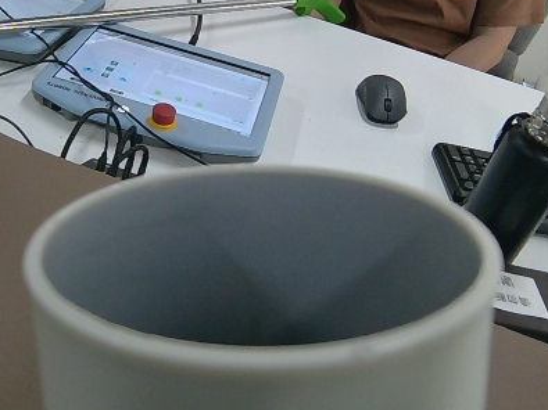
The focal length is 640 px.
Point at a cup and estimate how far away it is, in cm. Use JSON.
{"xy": [235, 316], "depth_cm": 15.8}
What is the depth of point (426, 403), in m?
0.100
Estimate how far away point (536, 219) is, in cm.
63.4
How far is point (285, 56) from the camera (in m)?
1.039
